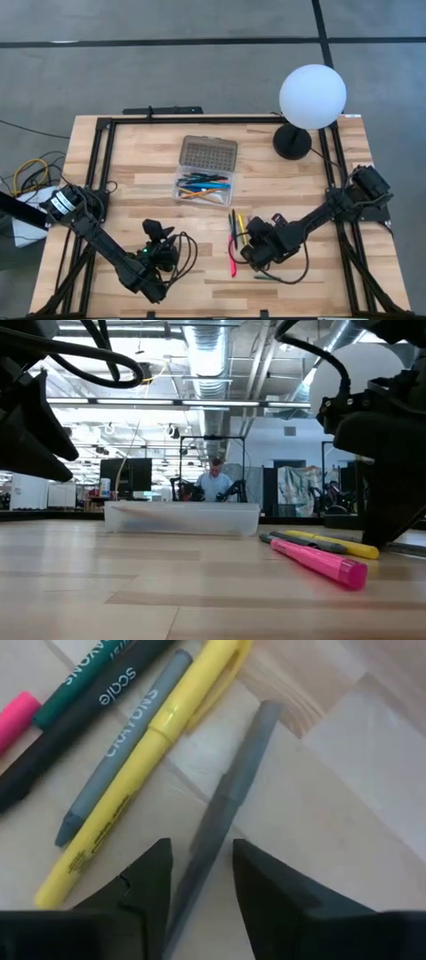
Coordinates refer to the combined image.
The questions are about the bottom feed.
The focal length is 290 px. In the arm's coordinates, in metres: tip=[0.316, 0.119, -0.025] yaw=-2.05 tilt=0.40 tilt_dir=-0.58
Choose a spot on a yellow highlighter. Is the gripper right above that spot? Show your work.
Yellow highlighter: at (148, 756)
Going straight down, the gripper lands at: (202, 851)
Offset right in the image: about -0.020 m
Offset up in the image: about 0.032 m
Image right, in the arm's axes = (cos(yaw), sin(yaw)) = (cos(-2.05), sin(-2.05)) = (-0.461, -0.887)
Image up, in the arm's axes = (-sin(yaw), cos(yaw)) = (0.887, -0.461)
Move = offset right * image right + offset up * image up = -0.020 * (-0.461, -0.887) + 0.032 * (0.887, -0.461) = (0.038, 0.003) m
New position = tip + move = (0.316, 0.119) + (0.038, 0.003) = (0.354, 0.122) m
Distance to move = sqrt(0.038^2 + 0.003^2) = 0.038 m
Lined up (within 0.02 m)? 0.038 >= 0.02, so no
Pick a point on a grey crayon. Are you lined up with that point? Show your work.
Grey crayon: at (130, 747)
Going straight down, the gripper lands at: (202, 851)
Offset right in the image: about -0.026 m
Offset up in the image: about 0.036 m
Image right, in the arm's axes = (cos(yaw), sin(yaw)) = (cos(-2.05), sin(-2.05)) = (-0.461, -0.887)
Image up, in the arm's axes = (-sin(yaw), cos(yaw)) = (0.887, -0.461)
Move = offset right * image right + offset up * image up = -0.026 * (-0.461, -0.887) + 0.036 * (0.887, -0.461) = (0.044, 0.006) m
New position = tip + move = (0.316, 0.119) + (0.044, 0.006) = (0.360, 0.125) m
Distance to move = sqrt(0.044^2 + 0.006^2) = 0.044 m
Lined up (within 0.02 m)? 0.044 >= 0.02, so no
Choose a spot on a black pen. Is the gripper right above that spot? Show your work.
Black pen: at (59, 747)
Going straight down, the gripper lands at: (202, 851)
Offset right in the image: about -0.051 m
Offset up in the image: about 0.037 m
Image right, in the arm's axes = (cos(yaw), sin(yaw)) = (cos(-2.05), sin(-2.05)) = (-0.461, -0.887)
Image up, in the arm's axes = (-sin(yaw), cos(yaw)) = (0.887, -0.461)
Move = offset right * image right + offset up * image up = -0.051 * (-0.461, -0.887) + 0.037 * (0.887, -0.461) = (0.056, 0.028) m
New position = tip + move = (0.316, 0.119) + (0.056, 0.028) = (0.372, 0.147) m
Distance to move = sqrt(0.056^2 + 0.028^2) = 0.063 m
Lined up (within 0.02 m)? 0.063 >= 0.02, so no
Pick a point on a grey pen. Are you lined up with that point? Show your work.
Grey pen: at (231, 791)
Going straight down, the gripper lands at: (202, 851)
Offset right in the image: about 0.009 m
Offset up in the image: about 0.022 m
Image right, in the arm's axes = (cos(yaw), sin(yaw)) = (cos(-2.05), sin(-2.05)) = (-0.461, -0.887)
Image up, in the arm's axes = (-sin(yaw), cos(yaw)) = (0.887, -0.461)
Move = offset right * image right + offset up * image up = 0.009 * (-0.461, -0.887) + 0.022 * (0.887, -0.461) = (0.015, -0.018) m
New position = tip + move = (0.316, 0.119) + (0.015, -0.018) = (0.331, 0.101) m
Distance to move = sqrt(0.015^2 + (-0.018)^2) = 0.023 m
Lined up (within 0.02 m)? 0.023 >= 0.02, so no
